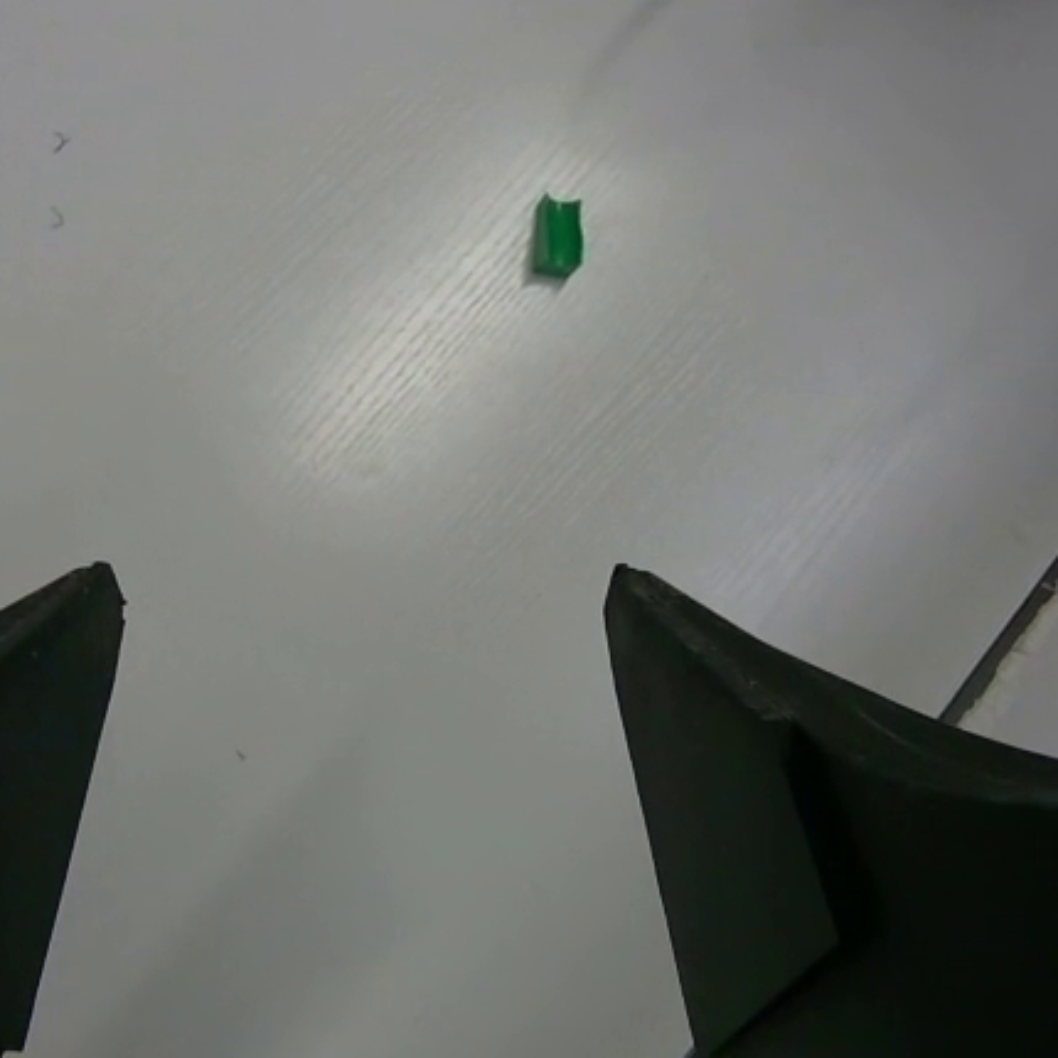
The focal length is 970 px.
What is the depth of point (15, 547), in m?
0.361
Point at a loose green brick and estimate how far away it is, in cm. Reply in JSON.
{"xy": [559, 237], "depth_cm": 39.1}
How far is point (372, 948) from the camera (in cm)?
36.2
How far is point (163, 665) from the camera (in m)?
0.364
